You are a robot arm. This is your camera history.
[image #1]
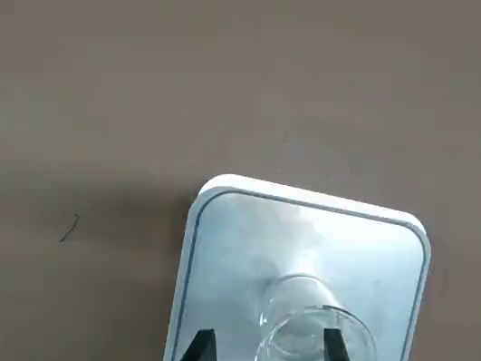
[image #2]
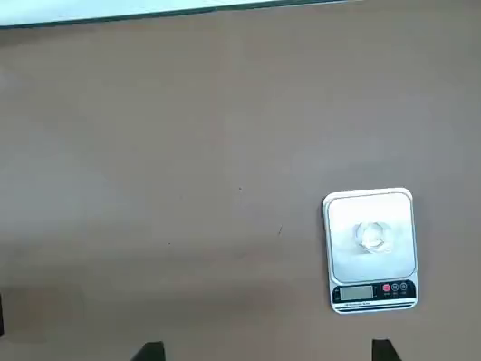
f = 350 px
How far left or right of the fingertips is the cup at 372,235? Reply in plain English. Roughly 13.8 cm right.
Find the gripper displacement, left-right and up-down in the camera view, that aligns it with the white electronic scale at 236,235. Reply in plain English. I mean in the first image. The move is 2.3 cm left and 4.0 cm up.
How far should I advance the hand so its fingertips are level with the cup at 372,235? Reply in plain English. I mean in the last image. 41.4 cm in the pointing direction.
